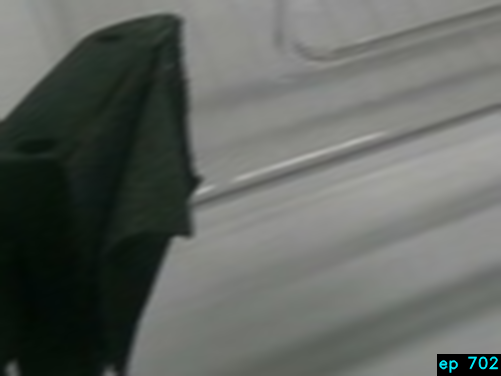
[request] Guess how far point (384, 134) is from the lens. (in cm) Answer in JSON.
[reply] {"answer_cm": 17.1}
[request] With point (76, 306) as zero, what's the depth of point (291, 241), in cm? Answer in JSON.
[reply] {"answer_cm": 7.6}
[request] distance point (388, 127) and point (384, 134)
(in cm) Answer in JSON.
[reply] {"answer_cm": 0.2}
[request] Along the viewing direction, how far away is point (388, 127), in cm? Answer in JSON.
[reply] {"answer_cm": 17.2}
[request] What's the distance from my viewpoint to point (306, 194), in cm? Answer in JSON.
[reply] {"answer_cm": 16.5}
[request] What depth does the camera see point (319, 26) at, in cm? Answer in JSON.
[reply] {"answer_cm": 18.7}
